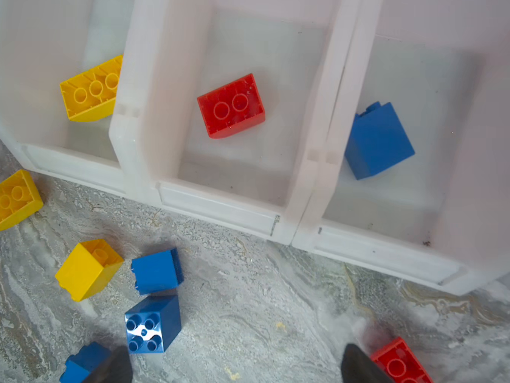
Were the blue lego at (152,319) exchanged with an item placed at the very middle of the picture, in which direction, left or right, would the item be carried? Left
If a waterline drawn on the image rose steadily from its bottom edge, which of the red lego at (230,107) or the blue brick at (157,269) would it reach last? The red lego
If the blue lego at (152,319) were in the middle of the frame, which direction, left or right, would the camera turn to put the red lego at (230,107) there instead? Right
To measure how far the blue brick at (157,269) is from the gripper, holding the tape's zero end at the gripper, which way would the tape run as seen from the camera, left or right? Left
